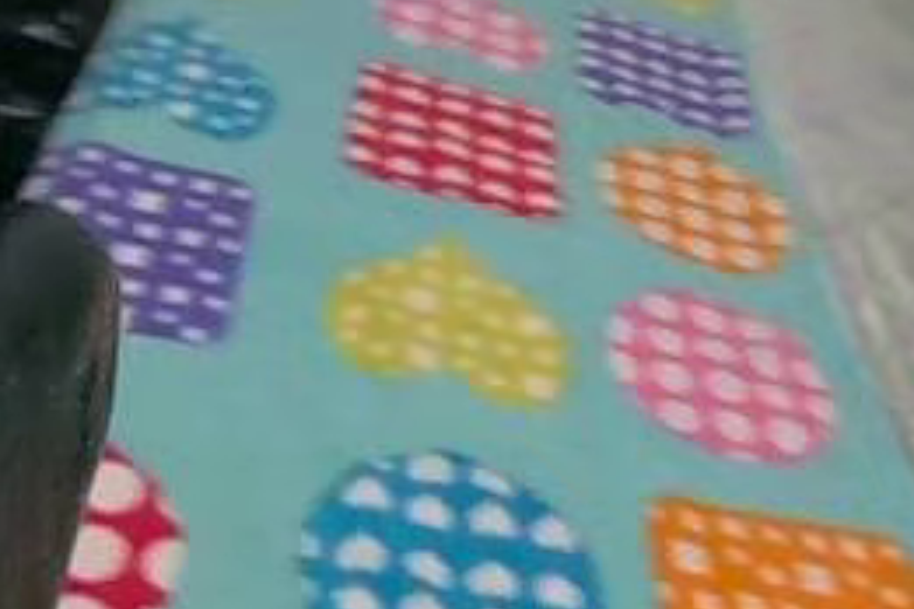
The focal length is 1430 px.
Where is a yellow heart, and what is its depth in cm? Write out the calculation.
Location: (425, 313)
Edges: (335, 290), (564, 342)
Size in the image = sqrt((564 - 335)^2 + (342 - 290)^2) = 235 px
True size ≈ 12.1 cm
Distance from the camera = focal length * true size / size in the image = 1430 * 12.1 / 235 = 73.6 cm
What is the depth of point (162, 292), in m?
0.677
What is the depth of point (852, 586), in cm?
65.9
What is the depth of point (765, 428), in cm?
73.6
